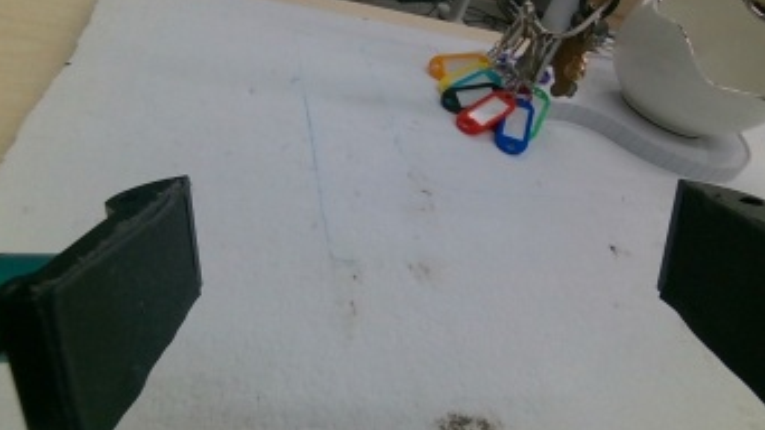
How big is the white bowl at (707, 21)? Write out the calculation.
Actual span: about 12.6 cm
Opposite edges: (643, 0), (760, 124)
Span in the image = sqrt((760 - 643)^2 + (124 - 0)^2) = 170 px
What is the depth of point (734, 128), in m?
0.366
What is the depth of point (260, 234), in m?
0.214
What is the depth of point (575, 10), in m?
0.328
